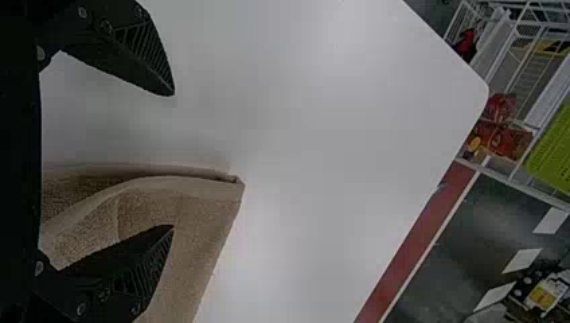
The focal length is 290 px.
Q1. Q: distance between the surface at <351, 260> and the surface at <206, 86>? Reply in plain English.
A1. approx 36.3 centimeters

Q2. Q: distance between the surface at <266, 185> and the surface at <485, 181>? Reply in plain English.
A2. approx 322.4 centimeters

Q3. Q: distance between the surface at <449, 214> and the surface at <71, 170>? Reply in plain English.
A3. approx 311.8 centimeters

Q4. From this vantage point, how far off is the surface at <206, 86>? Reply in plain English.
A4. 22.5 centimeters, roughly.

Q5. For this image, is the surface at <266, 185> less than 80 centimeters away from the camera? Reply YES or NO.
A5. YES

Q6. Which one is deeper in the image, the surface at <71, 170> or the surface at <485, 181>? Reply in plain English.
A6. I'd go with the surface at <485, 181>.

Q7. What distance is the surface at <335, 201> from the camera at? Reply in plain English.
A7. Estimated at 37.4 centimeters.

